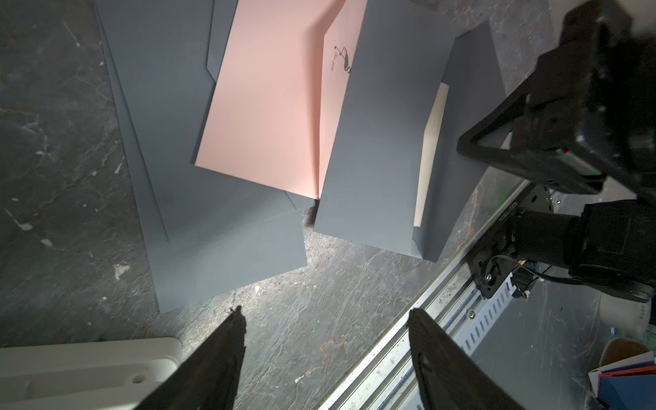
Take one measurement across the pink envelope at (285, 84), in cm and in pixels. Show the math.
True span ≈ 10.0 cm
Edge pixels: (220, 67), (343, 100)
Apparent span = √((343 - 220)² + (100 - 67)²) = 127 px
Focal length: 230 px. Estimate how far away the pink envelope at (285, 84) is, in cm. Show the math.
Distance = focal length · true span / apparent span = 230 · 10.0 / 127 = 18.1 cm
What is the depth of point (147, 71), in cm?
14.9
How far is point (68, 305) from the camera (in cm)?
14.0
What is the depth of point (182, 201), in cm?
15.8
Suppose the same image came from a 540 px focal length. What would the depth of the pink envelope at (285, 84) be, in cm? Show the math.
Distance = focal length · true span / apparent span = 540 · 10.0 / 127 = 42.5 cm
